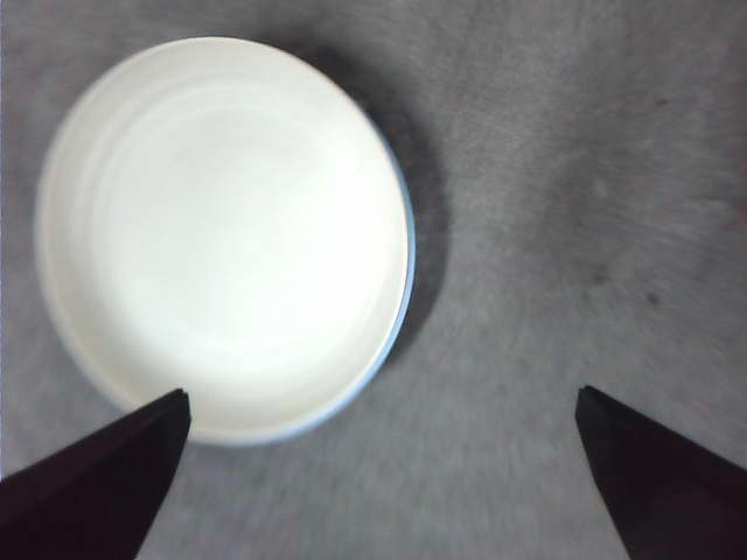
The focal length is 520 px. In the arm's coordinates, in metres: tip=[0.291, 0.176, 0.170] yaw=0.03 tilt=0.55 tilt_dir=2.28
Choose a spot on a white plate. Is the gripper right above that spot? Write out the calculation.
White plate: pixel (227, 236)
Going straight down, the gripper lands at: (488, 353)
Gap right in the image ~ -0.138 m
Gap up in the image ~ 0.060 m
Image right, in the arm's axes = (cos(yaw), sin(yaw)) = (cos(0.03), sin(0.03)) = (1.000, 0.030)
Image up, in the arm's axes = (-sin(yaw), cos(yaw)) = (-0.030, 1.000)
Move = gap right * image right + gap up * image up = -0.138 * (1.000, 0.030) + 0.060 * (-0.030, 1.000) = (-0.140, 0.056) m
New position = tip + move = (0.291, 0.176) + (-0.140, 0.056) = (0.151, 0.232) m
Length of the move = sqrt((-0.140)**2 + 0.056**2) = 0.151 m
Lined up (within 0.02 m)? 0.151 >= 0.02, so no
